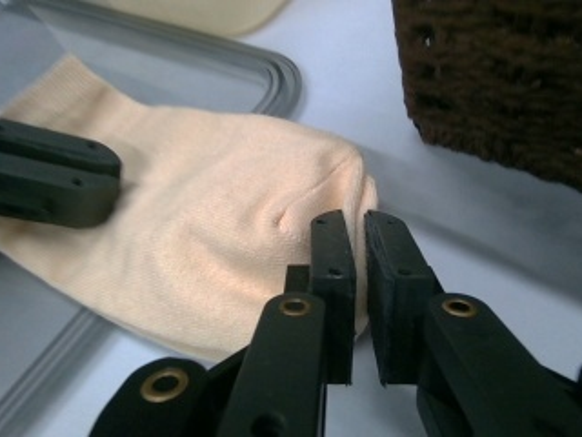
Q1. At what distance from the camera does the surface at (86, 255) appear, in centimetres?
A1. 12.4 cm

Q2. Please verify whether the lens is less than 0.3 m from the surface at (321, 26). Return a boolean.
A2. True

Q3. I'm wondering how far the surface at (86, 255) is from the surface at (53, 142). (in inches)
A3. 1.4 in

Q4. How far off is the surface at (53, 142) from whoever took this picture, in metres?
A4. 0.122 m

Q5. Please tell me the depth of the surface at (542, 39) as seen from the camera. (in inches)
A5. 3.2 in

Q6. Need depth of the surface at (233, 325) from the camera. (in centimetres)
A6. 8.7 cm

